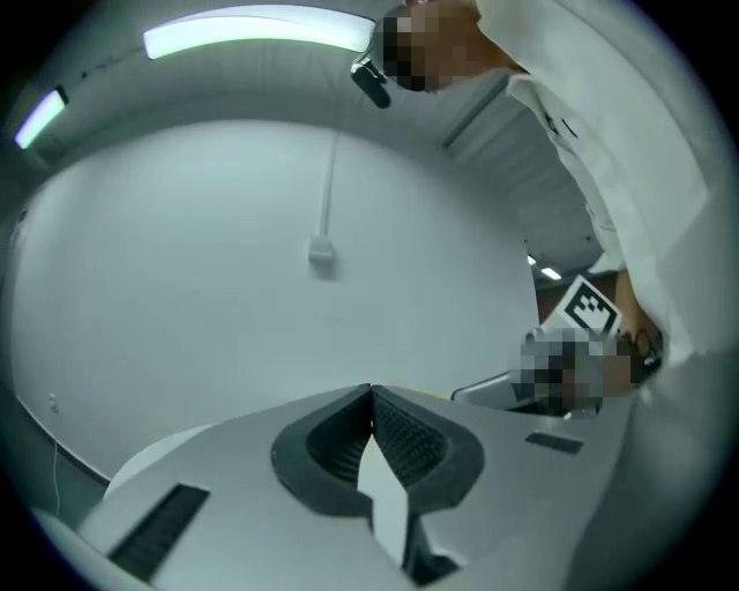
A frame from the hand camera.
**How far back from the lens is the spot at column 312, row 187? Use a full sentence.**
The z-distance from the camera to the spot at column 312, row 187 is 27.7in.

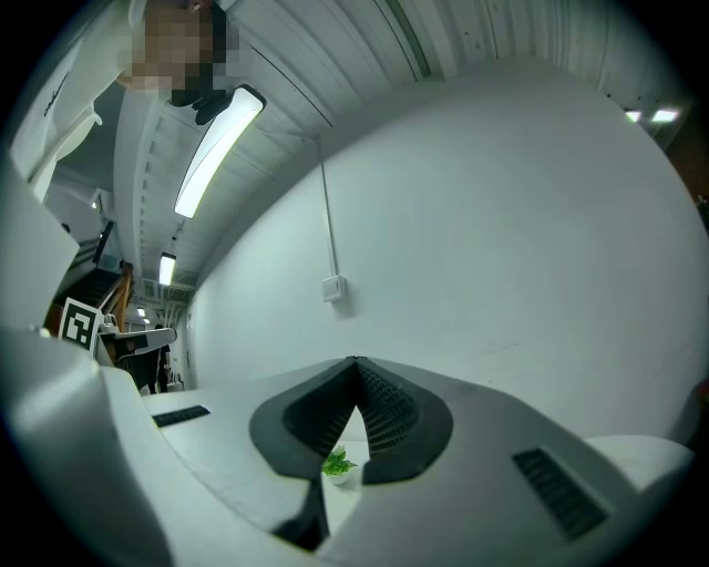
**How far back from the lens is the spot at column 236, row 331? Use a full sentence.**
The z-distance from the camera to the spot at column 236, row 331 is 44.5in.

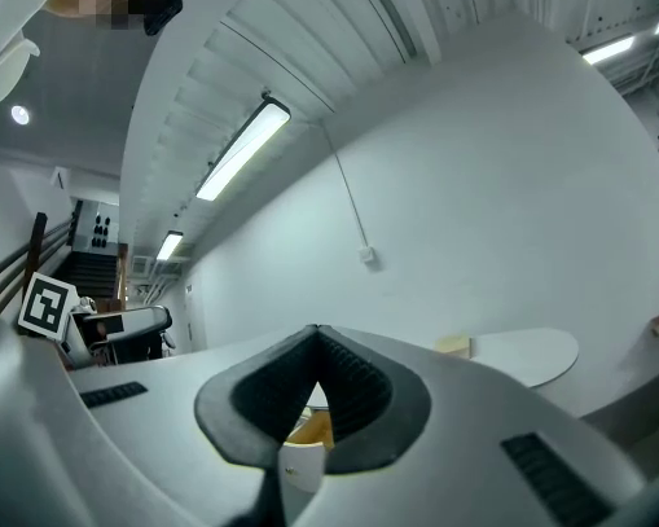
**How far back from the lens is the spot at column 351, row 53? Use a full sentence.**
The z-distance from the camera to the spot at column 351, row 53 is 35.8in.

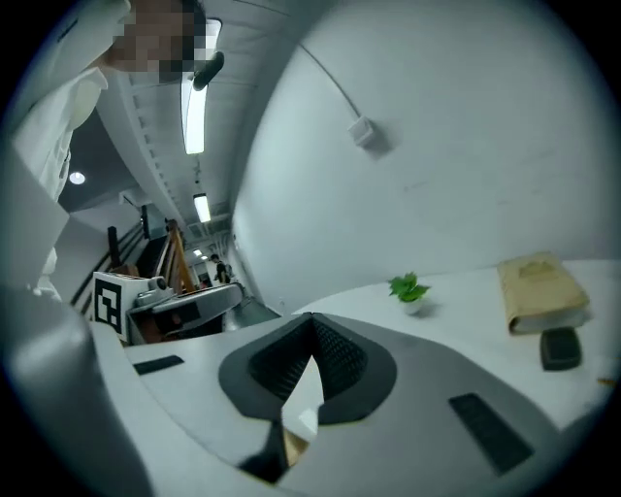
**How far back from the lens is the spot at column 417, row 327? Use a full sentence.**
The z-distance from the camera to the spot at column 417, row 327 is 10.6in.

